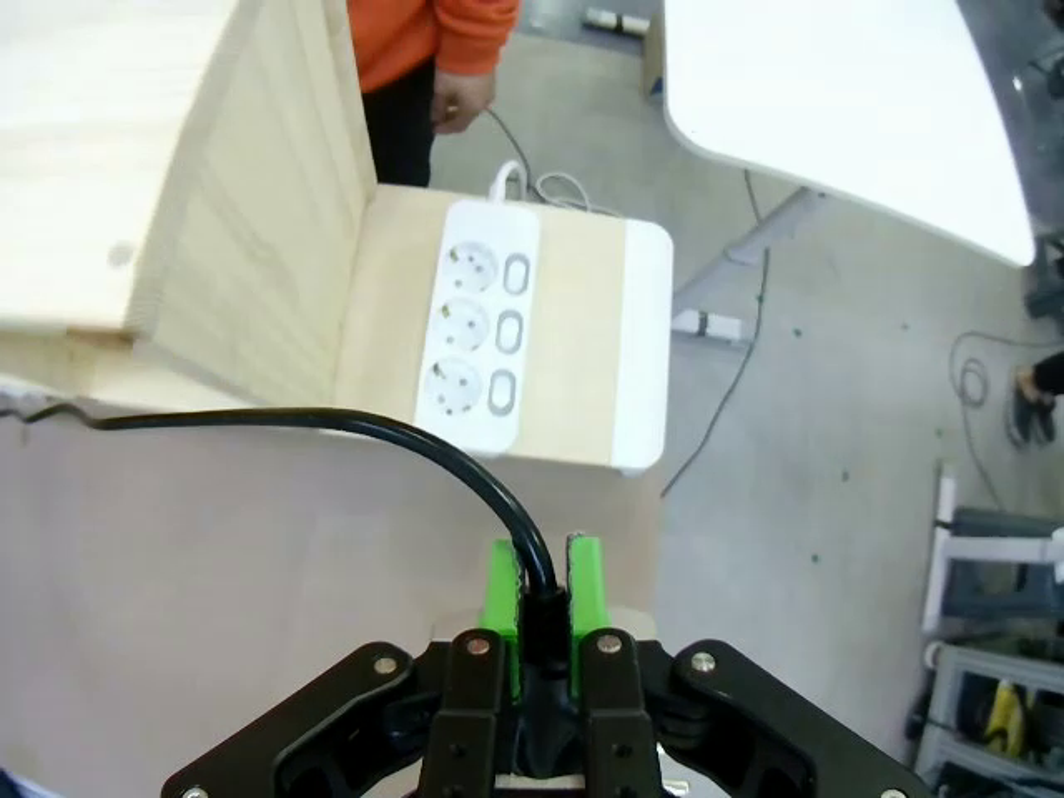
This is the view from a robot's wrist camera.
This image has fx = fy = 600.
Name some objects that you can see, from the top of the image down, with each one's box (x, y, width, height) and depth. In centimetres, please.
1. white table: [663, 0, 371, 311], 62.9 cm
2. light wooden box: [0, 0, 672, 470], 16.3 cm
3. white power strip: [414, 200, 126, 256], 40.0 cm
4. black shoe: [1006, 384, 31, 63], 167.4 cm
5. black shoe: [1034, 401, 22, 43], 166.7 cm
6. white table: [0, 422, 660, 376], 42.6 cm

